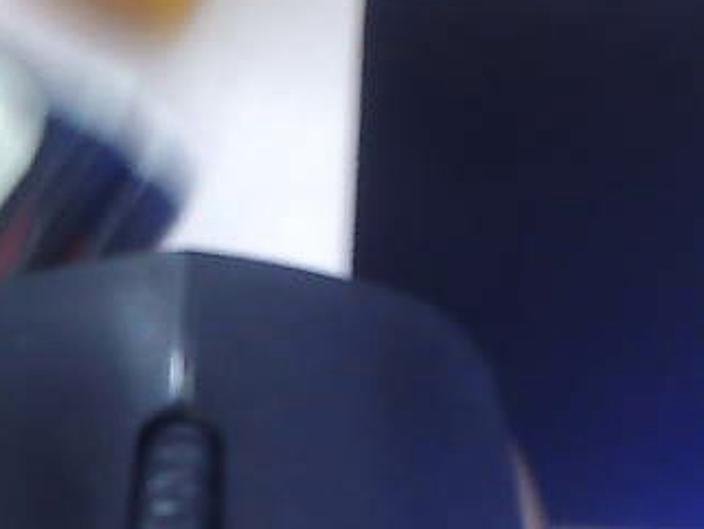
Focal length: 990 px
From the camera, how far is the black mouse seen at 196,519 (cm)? 7.4 cm
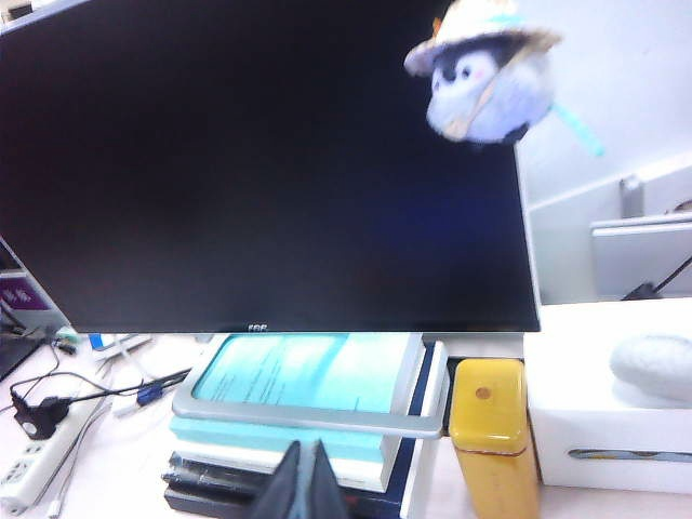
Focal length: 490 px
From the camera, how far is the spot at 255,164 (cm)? 36.5 cm
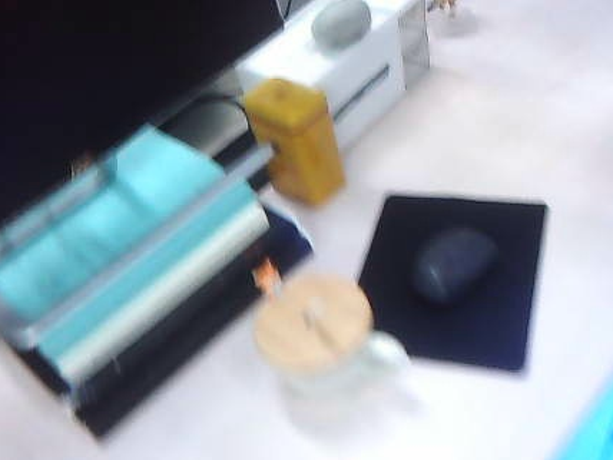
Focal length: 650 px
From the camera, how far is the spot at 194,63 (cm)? 63.3 cm
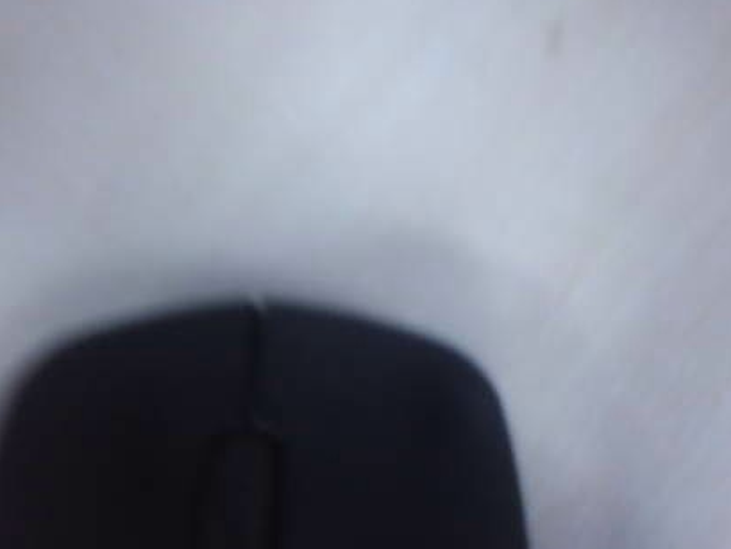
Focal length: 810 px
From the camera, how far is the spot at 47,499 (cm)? 9.7 cm
